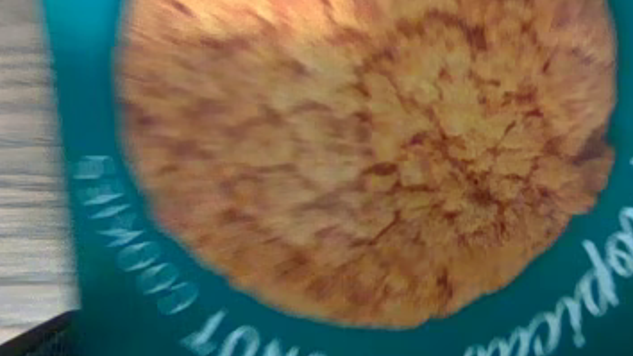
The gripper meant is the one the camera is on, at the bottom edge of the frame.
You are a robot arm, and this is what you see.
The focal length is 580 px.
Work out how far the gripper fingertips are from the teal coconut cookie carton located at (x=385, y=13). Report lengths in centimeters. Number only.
5.7

